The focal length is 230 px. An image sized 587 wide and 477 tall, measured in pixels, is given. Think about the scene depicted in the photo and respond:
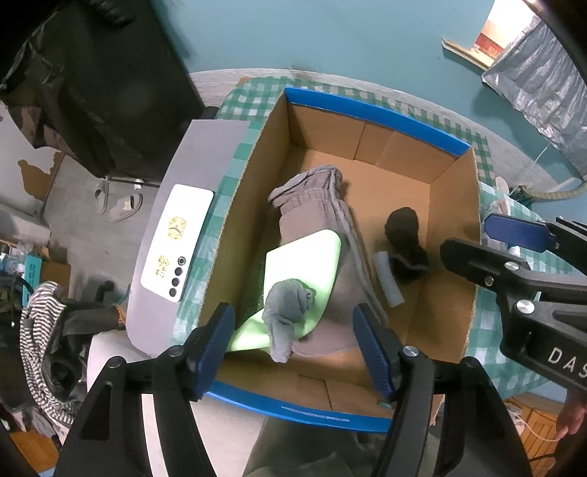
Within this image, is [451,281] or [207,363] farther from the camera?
[451,281]

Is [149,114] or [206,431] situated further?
[149,114]

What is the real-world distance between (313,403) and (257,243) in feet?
0.606

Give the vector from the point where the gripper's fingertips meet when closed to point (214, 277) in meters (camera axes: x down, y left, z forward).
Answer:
(-0.010, 0.062, 0.040)

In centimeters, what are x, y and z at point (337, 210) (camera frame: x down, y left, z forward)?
(-3.8, -4.7, 23.0)

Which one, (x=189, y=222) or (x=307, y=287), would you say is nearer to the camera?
(x=307, y=287)

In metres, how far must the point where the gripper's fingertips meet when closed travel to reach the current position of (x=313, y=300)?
0.077

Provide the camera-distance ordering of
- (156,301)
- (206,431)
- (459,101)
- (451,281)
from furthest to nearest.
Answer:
(459,101)
(206,431)
(156,301)
(451,281)

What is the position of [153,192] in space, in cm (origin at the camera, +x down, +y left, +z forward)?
(-31.3, 80.1, 109.2)

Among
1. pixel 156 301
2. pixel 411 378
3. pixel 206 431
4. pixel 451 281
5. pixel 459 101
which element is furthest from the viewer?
pixel 459 101

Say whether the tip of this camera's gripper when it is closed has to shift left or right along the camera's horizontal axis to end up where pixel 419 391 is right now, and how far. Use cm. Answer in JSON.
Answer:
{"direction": "right", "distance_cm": 4.1}

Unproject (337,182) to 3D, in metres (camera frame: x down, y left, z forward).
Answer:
(-0.071, -0.050, 0.239)

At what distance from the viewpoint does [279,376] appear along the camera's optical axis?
22.2 centimetres

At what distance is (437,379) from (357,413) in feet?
0.471

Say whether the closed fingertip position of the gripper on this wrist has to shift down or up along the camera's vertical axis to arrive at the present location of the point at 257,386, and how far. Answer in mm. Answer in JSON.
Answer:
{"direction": "down", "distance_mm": 98}

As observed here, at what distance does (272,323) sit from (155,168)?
37.44 inches

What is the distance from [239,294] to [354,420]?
17.4 centimetres

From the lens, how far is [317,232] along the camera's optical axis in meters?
0.206

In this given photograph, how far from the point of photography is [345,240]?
8.93 inches

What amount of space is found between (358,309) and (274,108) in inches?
7.82

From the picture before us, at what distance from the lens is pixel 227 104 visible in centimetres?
72.4

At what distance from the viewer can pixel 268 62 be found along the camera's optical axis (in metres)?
0.682

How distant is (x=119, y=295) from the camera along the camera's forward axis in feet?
3.291

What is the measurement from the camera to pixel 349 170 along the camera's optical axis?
0.966 ft

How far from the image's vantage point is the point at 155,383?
5.4 centimetres

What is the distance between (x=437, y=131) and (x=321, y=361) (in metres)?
0.300

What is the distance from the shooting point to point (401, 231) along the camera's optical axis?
9.53 inches
